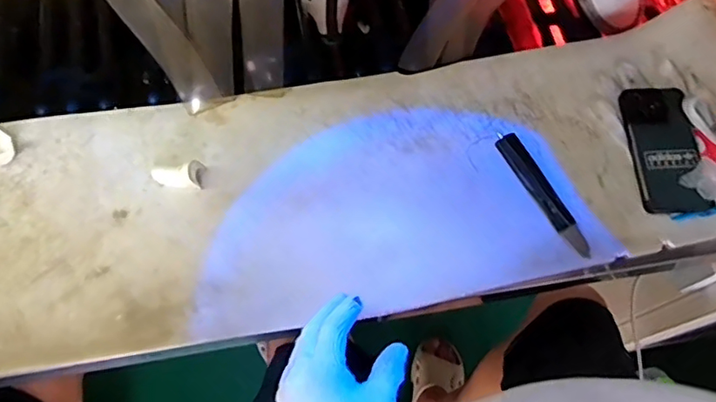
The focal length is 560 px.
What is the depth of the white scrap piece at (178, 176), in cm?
64.2
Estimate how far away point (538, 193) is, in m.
0.65
